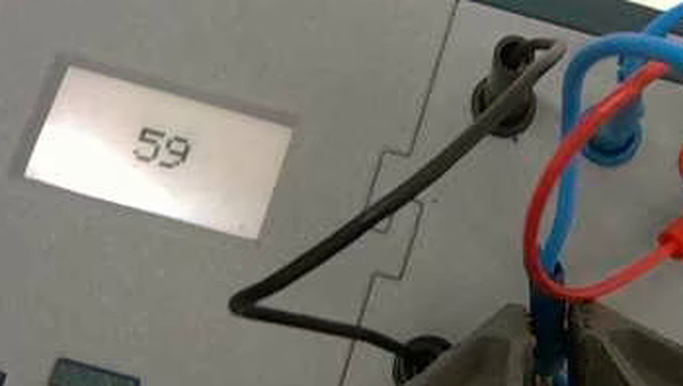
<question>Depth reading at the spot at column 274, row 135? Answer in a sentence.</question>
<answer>I'd say 0.180 m.</answer>
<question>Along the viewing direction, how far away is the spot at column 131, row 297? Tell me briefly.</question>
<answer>0.176 m or so.</answer>
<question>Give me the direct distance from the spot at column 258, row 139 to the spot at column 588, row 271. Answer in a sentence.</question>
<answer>I'd say 0.074 m.</answer>
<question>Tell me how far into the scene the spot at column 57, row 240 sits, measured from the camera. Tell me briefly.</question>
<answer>0.180 m or so.</answer>
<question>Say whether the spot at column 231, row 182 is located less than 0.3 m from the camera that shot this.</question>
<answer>yes</answer>
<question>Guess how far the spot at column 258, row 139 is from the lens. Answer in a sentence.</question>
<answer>It's 0.181 m away.</answer>
